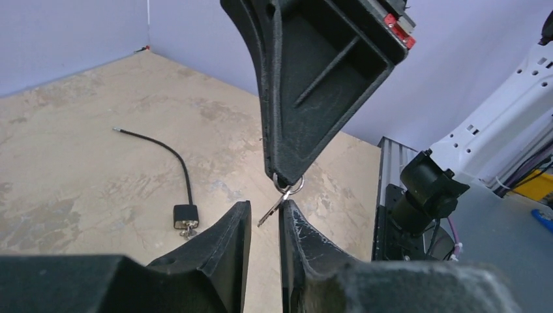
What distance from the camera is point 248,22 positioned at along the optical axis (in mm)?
153

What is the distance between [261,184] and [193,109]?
25.8 cm

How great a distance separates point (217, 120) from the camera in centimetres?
62.6

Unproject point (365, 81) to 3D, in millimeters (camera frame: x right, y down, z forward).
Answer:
(43, -40, 143)

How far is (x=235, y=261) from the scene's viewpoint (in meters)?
0.106

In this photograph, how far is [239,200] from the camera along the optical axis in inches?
18.45

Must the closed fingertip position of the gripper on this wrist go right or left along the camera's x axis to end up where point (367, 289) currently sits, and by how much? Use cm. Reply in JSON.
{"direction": "right", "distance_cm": 1.7}

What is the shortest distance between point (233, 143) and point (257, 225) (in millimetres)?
208

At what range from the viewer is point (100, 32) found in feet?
2.170

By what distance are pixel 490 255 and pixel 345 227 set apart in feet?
0.948

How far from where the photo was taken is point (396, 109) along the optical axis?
27.72 inches

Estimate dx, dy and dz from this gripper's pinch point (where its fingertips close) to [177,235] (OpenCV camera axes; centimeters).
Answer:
(-13.6, 8.1, 24.3)

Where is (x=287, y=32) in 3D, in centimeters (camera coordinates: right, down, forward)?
(0.4, -6.3, 13.8)

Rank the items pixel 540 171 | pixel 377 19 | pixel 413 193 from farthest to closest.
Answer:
pixel 540 171 → pixel 413 193 → pixel 377 19

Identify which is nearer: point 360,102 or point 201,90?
point 360,102

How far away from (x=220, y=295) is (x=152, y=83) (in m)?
0.688

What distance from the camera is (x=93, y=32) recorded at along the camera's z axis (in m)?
0.644

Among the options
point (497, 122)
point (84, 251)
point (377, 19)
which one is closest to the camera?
point (377, 19)

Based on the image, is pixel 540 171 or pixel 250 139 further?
pixel 540 171

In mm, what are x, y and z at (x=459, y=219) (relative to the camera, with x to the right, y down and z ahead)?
(370, 125, 575)

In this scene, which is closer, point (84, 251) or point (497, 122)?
point (84, 251)

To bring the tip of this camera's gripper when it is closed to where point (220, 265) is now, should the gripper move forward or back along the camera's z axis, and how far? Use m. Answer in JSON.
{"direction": "back", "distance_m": 0.069}

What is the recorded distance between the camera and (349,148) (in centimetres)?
68.4

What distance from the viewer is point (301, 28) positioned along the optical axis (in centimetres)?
14.1

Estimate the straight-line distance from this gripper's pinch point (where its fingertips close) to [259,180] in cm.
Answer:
37.1

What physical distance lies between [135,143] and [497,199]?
0.819 m

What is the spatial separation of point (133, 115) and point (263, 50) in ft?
1.673
